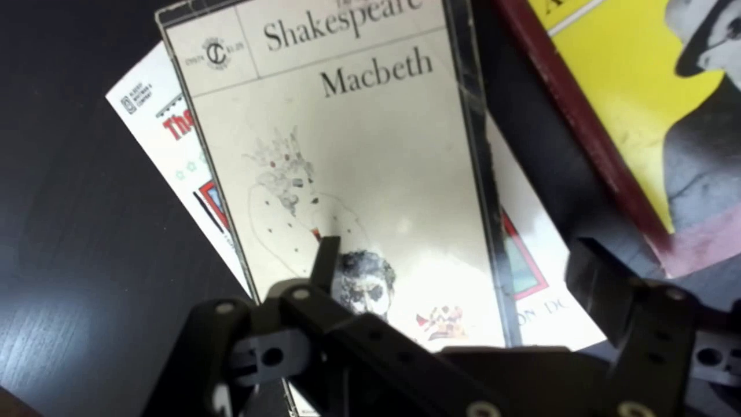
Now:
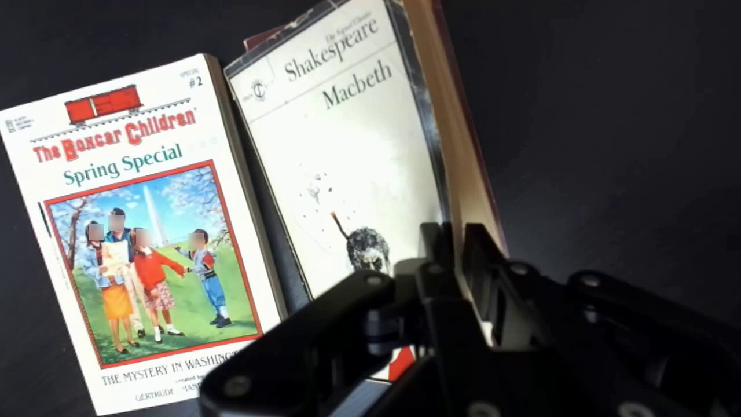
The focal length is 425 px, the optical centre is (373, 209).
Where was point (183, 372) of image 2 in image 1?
hidden
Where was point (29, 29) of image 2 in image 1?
out of view
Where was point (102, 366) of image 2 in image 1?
hidden
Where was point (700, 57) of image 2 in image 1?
out of view
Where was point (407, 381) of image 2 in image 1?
on the gripper
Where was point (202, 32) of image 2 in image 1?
out of view
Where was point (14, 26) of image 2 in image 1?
out of view
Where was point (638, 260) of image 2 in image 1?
out of view
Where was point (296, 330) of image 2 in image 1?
on the gripper
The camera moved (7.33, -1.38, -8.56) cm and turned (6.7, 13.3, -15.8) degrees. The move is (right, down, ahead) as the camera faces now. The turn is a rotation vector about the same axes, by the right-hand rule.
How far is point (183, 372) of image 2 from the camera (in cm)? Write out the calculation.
In image 1: hidden, so can't triangulate
Estimated depth ≈ 26.2 cm
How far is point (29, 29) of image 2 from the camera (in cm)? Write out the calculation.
In image 1: out of view, so can't triangulate
Estimated depth ≈ 24.9 cm
